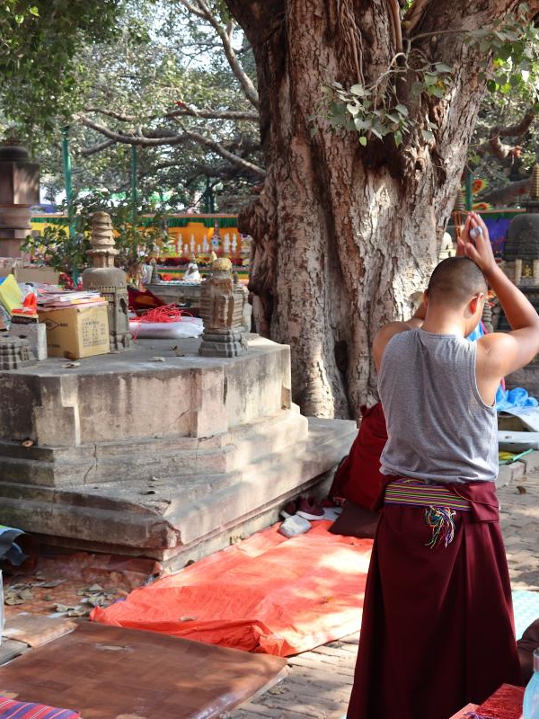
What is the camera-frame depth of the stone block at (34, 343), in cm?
638.7
